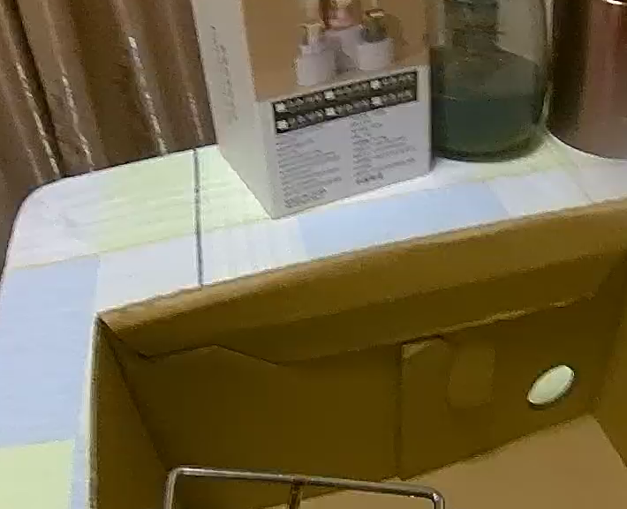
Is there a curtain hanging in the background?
Yes, a brown one
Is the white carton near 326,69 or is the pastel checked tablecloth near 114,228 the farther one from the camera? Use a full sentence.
Out of the white carton near 326,69 and the pastel checked tablecloth near 114,228, the one further from the camera is the pastel checked tablecloth.
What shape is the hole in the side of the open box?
Round or oval
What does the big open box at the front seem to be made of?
It seems to be made of brown cardboard.
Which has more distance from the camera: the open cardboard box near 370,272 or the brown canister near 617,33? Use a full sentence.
Ranking the brown canister near 617,33 and the open cardboard box near 370,272 by depth, the farther comes out as the brown canister.
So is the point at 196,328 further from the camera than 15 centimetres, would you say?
Yes.
